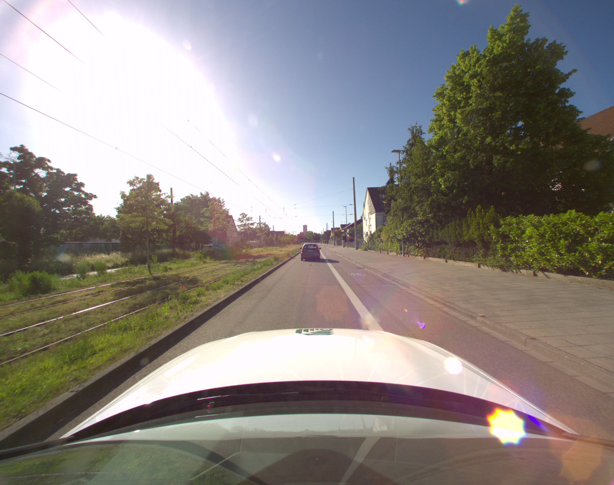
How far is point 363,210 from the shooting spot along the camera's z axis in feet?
180

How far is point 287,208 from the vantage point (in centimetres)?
3878

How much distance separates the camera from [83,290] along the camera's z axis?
8.41m

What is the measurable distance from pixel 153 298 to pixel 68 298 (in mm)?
2977

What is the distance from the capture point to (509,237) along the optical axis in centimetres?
894

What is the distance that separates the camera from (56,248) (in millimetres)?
26083

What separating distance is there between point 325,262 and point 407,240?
21.0 feet

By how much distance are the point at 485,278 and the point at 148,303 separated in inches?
409

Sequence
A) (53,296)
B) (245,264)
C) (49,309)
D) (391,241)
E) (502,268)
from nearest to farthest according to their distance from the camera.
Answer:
(49,309) < (53,296) < (502,268) < (245,264) < (391,241)

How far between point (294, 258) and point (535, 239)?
58.1 feet

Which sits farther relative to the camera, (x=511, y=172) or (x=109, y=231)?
(x=109, y=231)

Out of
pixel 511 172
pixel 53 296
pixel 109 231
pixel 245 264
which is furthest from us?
pixel 109 231

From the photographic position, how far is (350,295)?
656 centimetres

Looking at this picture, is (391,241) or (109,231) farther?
(109,231)

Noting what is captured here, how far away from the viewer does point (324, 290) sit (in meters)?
7.25

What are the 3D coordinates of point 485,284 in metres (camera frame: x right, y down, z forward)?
(5.19, 1.27, 6.83)

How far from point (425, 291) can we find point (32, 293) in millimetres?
12580

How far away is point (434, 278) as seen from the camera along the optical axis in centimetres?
837

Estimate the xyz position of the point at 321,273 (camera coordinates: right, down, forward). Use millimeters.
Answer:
(476, 1581, 11291)

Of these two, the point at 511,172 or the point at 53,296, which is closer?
the point at 53,296

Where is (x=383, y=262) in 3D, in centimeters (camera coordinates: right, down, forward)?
(481, 137, 1521)

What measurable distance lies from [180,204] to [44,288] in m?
31.3

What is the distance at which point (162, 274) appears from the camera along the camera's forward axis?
1193 centimetres
